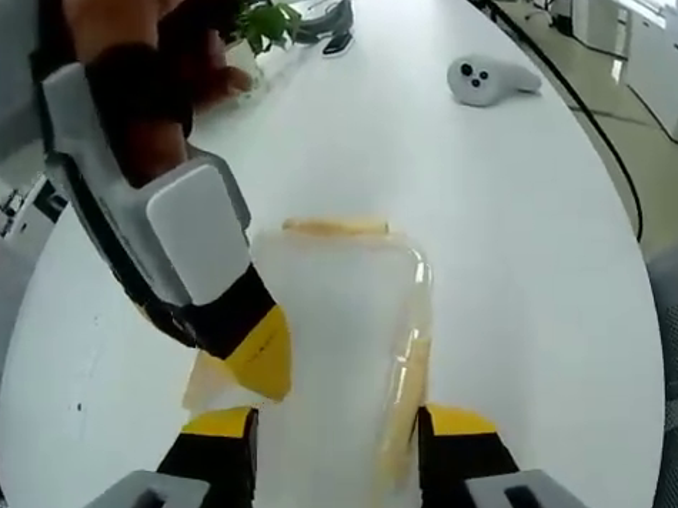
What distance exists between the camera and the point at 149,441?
19.6cm

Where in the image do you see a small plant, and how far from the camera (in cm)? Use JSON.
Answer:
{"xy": [267, 24], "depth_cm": 39.2}

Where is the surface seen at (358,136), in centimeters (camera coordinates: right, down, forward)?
(2.2, -13.3, 32.2)

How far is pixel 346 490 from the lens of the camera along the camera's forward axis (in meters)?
0.148

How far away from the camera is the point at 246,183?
333 millimetres

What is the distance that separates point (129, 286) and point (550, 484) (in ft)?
0.577

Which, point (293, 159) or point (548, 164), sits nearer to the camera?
point (548, 164)

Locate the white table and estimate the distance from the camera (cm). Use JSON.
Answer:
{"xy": [527, 253], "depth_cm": 19.8}

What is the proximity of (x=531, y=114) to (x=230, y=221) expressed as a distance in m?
0.364

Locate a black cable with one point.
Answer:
(584, 107)

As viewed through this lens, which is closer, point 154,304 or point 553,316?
point 154,304

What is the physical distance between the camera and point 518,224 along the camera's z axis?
21.2 cm

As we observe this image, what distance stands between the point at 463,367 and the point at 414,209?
0.442 ft

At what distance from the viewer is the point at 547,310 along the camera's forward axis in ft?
0.563

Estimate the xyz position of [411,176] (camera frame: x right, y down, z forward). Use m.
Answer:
(0.067, -0.072, 0.268)

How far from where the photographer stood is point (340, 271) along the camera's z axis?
0.236 m

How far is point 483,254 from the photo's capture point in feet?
0.685

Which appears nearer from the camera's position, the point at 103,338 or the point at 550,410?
the point at 550,410

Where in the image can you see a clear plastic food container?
(343, 336)

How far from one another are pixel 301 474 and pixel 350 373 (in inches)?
3.15

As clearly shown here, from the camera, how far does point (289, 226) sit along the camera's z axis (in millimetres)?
274
